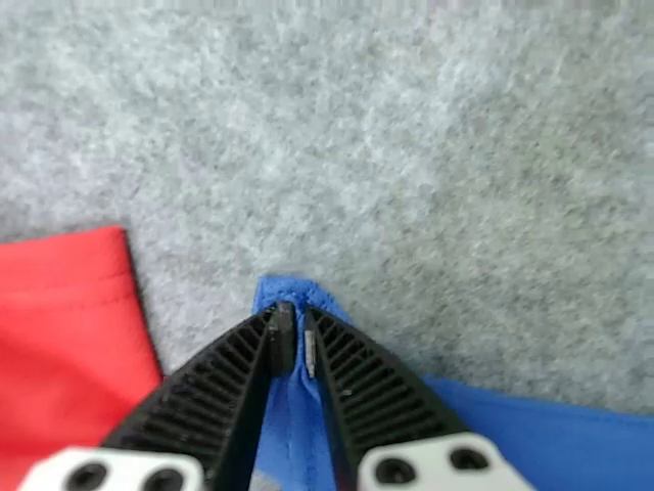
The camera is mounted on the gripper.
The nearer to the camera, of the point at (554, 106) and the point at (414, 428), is the point at (414, 428).
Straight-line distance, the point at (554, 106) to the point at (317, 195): 6 cm.
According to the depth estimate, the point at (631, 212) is 11 cm from the camera.
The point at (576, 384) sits 12 cm from the camera.
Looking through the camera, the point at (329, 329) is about 11 cm away.
